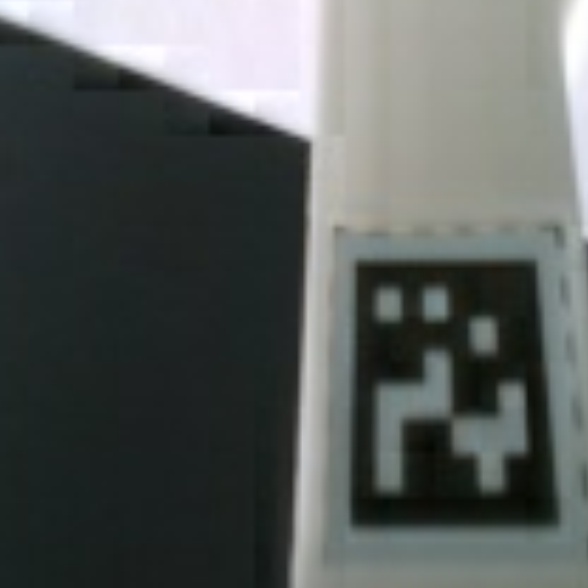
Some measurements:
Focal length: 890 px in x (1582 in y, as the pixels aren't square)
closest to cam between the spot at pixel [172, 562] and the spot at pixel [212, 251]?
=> spot at pixel [212, 251]
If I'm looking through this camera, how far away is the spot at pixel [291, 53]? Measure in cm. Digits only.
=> 19.0
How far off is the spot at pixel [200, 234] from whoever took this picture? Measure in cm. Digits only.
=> 24.2
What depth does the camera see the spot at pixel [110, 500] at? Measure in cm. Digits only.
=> 27.7
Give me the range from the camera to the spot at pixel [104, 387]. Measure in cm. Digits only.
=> 26.1
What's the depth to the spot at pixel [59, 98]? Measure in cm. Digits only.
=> 22.9
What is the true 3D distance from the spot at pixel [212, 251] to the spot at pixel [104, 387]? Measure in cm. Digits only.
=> 4.2
